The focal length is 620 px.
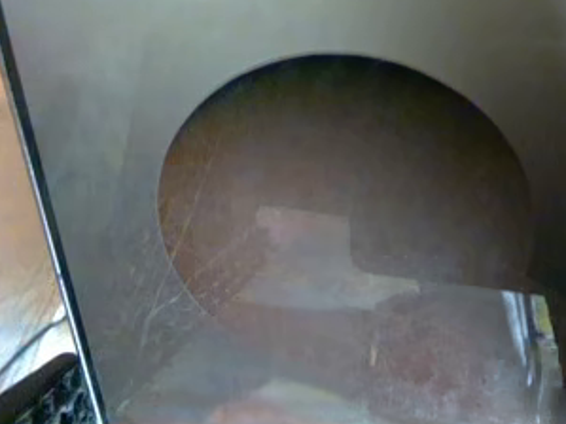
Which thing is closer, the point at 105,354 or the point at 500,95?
the point at 500,95

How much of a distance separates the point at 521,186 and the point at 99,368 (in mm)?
62

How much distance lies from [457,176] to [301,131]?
0.018m

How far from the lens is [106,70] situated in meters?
0.069

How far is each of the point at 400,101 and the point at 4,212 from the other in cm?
42.6

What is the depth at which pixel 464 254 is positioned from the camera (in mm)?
72

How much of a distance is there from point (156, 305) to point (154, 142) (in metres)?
0.023

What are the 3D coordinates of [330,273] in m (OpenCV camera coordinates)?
(0.006, 0.008, 0.077)

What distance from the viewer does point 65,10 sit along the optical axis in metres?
0.066

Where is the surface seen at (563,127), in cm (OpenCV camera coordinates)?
(3.0, -0.9, 6.3)

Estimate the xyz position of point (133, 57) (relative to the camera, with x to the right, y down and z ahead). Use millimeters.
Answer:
(-16, -17, 68)

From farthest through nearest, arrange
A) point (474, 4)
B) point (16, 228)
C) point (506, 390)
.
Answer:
point (16, 228), point (506, 390), point (474, 4)

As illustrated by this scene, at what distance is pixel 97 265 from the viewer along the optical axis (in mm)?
81

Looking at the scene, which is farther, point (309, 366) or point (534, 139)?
point (309, 366)

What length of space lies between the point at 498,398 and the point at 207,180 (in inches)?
1.91

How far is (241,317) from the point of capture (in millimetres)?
83

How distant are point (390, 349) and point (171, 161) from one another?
37 millimetres

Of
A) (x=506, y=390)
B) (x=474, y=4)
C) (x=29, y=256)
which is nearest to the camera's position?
(x=474, y=4)

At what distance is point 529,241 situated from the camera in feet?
0.229

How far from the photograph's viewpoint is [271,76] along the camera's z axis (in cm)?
6.6

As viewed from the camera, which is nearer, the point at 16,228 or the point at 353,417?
the point at 353,417

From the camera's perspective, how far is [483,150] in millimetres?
66

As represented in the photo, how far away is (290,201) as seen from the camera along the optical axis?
73 millimetres
